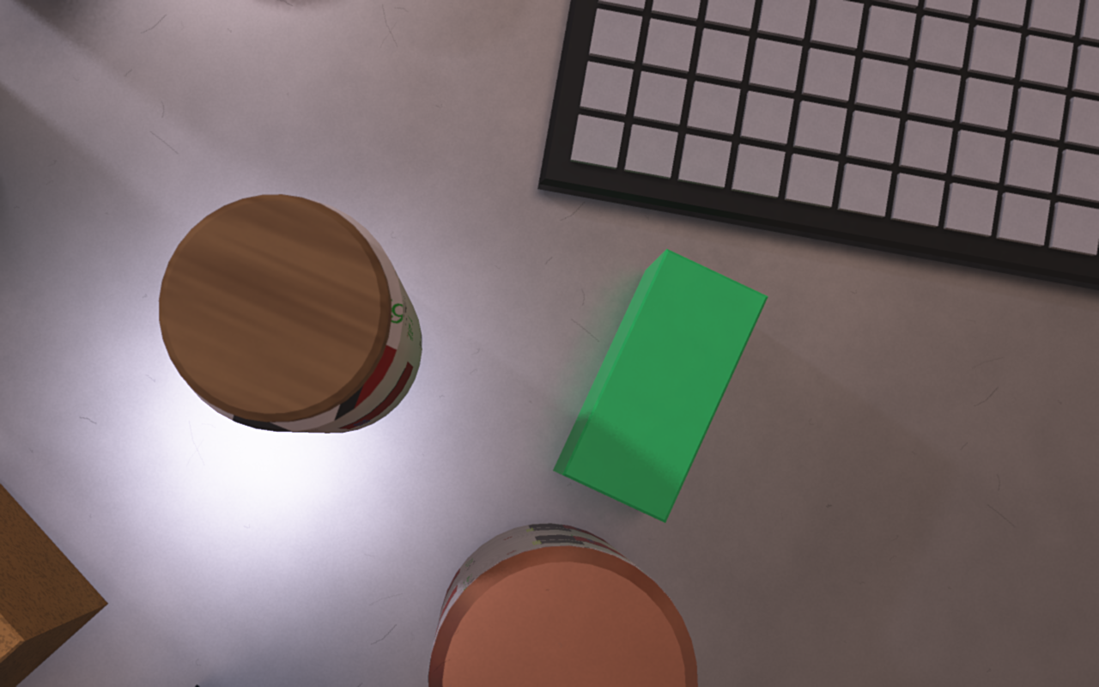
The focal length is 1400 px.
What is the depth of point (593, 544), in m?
0.406
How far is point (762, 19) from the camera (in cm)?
48.9
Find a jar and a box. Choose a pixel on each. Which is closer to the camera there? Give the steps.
Jar: pixel (289, 318), depth ~ 34.4 cm
Box: pixel (660, 384), depth ~ 43.7 cm
Compare the depths: 34.4 < 43.7
Closer: jar
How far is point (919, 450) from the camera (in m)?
0.499
